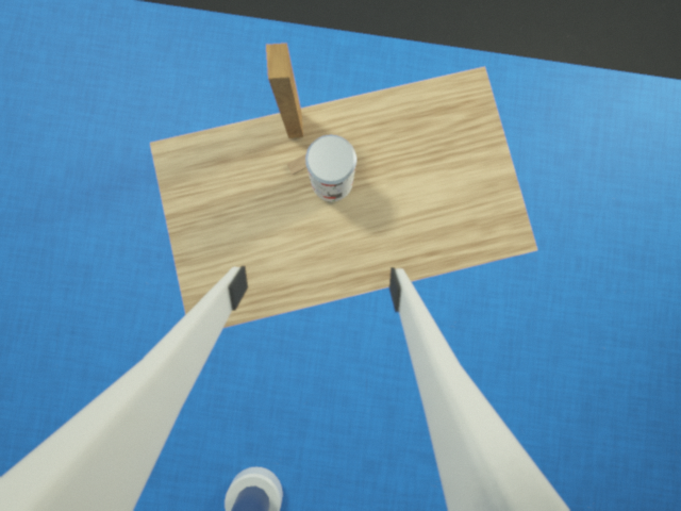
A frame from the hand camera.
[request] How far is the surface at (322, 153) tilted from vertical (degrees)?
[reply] ~90°.
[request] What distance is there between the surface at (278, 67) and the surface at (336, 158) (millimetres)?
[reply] ~134 mm.
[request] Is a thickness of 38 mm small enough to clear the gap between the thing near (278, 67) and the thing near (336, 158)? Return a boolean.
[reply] True
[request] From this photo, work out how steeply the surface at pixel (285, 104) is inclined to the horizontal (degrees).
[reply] ~90°.
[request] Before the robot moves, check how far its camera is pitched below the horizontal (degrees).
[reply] ~86°.
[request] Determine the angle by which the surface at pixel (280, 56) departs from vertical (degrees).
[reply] ~90°.
